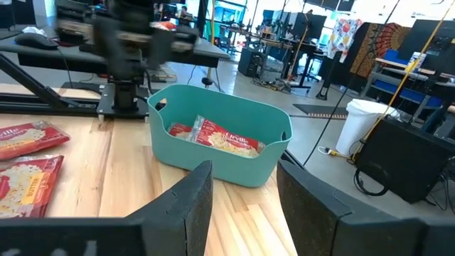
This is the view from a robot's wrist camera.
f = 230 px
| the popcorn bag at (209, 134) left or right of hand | Left |
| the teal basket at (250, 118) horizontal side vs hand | Right |
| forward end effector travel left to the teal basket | 43 centimeters |
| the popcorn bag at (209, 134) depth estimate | 46 centimeters |
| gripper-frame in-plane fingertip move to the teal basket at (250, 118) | Right: 5 centimeters, down: 11 centimeters |
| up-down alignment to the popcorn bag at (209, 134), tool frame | Down: 12 centimeters |
